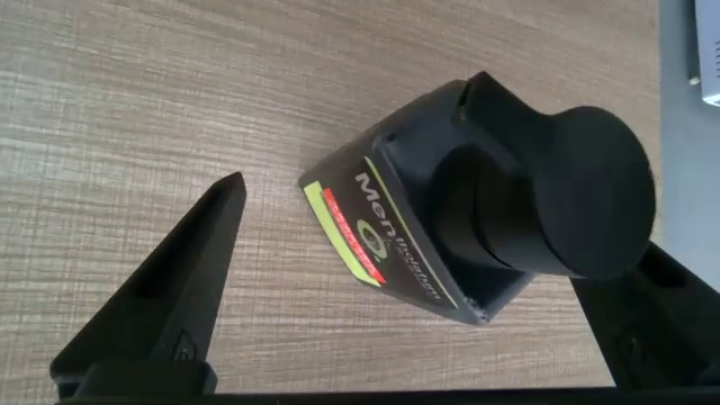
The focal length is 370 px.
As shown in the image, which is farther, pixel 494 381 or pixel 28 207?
pixel 494 381

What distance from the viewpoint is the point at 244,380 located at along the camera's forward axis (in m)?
0.170

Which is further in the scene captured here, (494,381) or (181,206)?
(494,381)

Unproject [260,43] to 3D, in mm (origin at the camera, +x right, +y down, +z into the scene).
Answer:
(-50, -81, 185)

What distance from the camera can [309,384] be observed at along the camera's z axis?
0.180 m

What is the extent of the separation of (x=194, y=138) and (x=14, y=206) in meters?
0.073

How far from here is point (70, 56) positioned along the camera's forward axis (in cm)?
15.5

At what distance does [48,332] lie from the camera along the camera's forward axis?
0.145 metres

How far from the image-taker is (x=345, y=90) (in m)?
0.201

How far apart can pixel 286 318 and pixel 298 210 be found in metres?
0.053

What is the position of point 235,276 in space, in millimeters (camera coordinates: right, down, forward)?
(-58, 35, 172)

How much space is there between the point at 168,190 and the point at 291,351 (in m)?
0.096

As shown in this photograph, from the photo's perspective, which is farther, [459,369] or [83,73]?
[459,369]

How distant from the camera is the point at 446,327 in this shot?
210mm

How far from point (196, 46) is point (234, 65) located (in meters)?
0.019

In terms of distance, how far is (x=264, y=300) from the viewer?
0.577 feet

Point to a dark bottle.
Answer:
(451, 235)

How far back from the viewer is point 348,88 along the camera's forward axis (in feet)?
0.660
